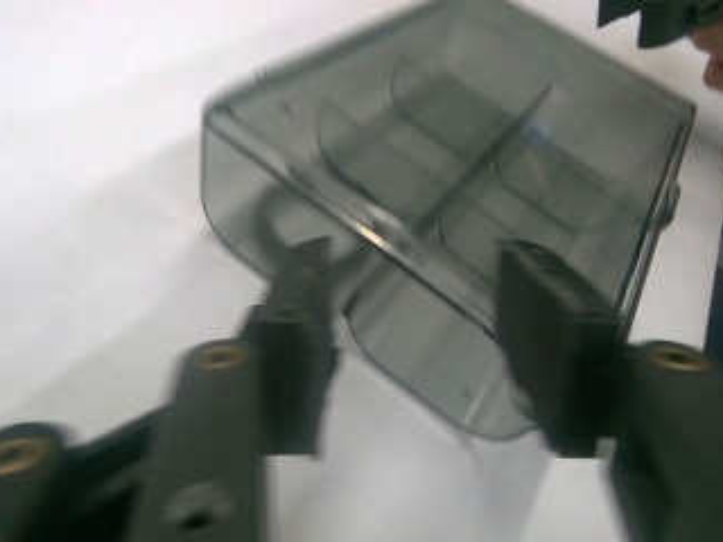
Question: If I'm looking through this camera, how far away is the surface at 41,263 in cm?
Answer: 14.3 centimeters.

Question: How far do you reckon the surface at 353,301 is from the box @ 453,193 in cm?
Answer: 8.3 centimeters.

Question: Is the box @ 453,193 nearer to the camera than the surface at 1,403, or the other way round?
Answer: The surface at 1,403.

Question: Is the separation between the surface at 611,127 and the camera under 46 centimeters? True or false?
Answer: True.

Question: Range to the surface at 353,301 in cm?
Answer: 15.4 centimeters.

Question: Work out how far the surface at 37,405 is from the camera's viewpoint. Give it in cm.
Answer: 12.1 centimeters.

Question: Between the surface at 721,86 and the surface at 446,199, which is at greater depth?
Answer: The surface at 721,86.

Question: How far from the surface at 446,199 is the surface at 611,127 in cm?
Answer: 10.5 centimeters.

